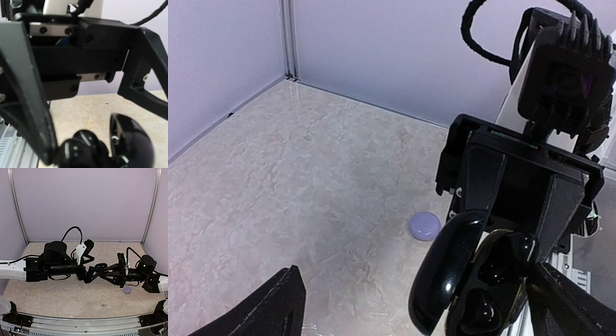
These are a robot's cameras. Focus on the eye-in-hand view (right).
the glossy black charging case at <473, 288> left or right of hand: right
